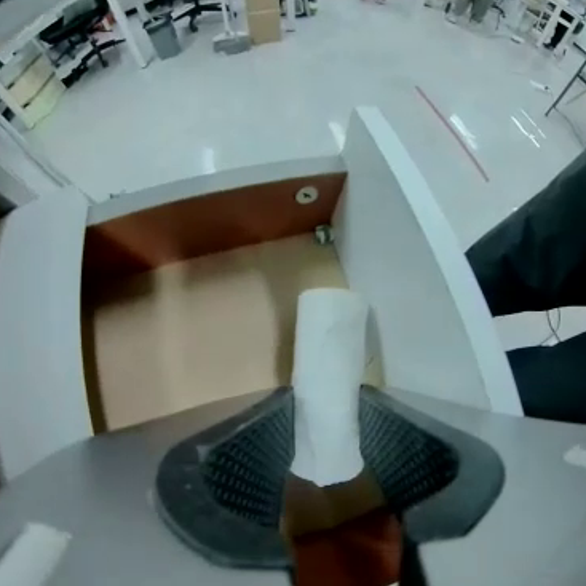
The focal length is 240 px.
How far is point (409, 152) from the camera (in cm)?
93.6
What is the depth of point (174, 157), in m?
0.911
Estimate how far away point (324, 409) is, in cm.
10.1
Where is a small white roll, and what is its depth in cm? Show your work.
Location: (329, 361)
Edges: (292, 386), (358, 387)
Size in pixels = √((358 - 292)² + (387 - 386)²) = 66 px
True size ≈ 3.0 cm
Depth = focal length · true size / size in pixels = 240 · 3.0 / 66 = 10.9 cm
